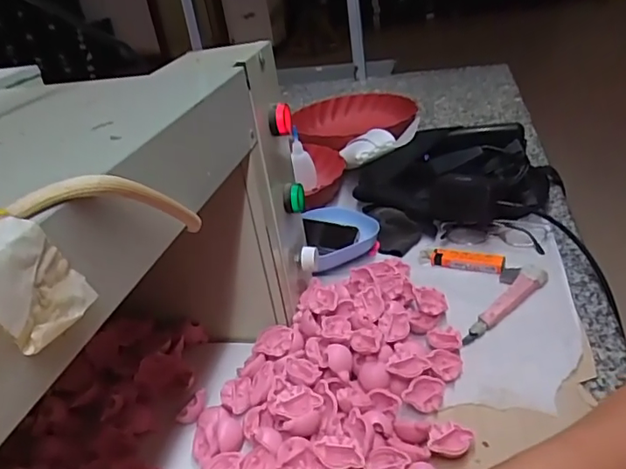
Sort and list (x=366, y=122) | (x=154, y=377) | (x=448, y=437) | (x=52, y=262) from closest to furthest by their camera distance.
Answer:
1. (x=52, y=262)
2. (x=448, y=437)
3. (x=154, y=377)
4. (x=366, y=122)

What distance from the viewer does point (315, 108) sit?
111.2cm

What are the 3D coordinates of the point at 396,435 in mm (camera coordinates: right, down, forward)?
(65, 156, 413)

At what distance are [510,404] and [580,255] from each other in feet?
0.808

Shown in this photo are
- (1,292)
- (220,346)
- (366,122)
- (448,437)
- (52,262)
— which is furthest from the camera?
(366,122)

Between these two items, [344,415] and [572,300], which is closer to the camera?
[344,415]

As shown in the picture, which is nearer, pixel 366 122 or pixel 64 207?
pixel 64 207

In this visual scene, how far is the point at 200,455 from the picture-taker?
0.409m

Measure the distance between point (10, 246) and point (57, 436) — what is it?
30.4cm

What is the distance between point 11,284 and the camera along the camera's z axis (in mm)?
191

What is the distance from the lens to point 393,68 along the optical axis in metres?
1.627

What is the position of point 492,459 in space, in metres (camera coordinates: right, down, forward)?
(0.136, 0.170, 0.400)

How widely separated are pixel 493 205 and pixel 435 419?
0.288 metres

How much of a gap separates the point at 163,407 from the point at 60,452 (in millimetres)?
83

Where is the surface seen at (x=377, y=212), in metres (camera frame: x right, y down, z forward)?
(0.086, -0.030, 0.711)

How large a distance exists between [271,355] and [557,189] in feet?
1.599

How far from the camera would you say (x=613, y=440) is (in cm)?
31.1

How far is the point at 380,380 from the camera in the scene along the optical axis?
449 mm

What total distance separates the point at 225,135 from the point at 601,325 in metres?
0.389

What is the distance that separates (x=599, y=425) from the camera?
12.85 inches

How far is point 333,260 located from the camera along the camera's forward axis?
2.033 ft

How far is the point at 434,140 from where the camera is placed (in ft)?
2.585

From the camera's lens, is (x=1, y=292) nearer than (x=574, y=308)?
Yes
